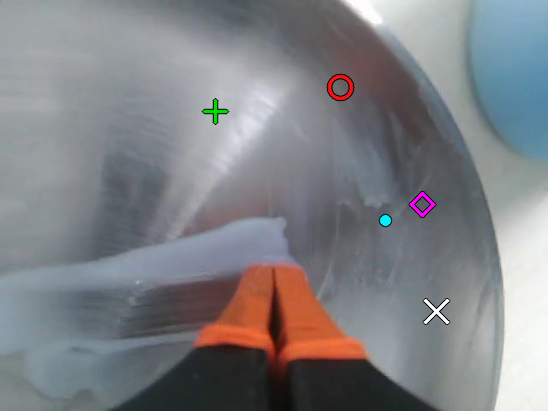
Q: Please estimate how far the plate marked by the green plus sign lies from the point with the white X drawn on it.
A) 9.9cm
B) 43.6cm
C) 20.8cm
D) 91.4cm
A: A
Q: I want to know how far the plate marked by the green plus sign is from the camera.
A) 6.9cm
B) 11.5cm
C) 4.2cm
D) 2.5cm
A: B
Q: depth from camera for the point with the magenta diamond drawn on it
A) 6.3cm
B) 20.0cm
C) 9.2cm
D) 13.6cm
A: D
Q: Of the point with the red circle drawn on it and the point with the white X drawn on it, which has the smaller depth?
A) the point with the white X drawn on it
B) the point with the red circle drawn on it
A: B
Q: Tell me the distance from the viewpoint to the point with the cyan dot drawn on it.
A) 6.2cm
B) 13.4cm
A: B
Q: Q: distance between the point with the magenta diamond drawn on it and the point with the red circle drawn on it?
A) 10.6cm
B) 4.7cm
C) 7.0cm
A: B
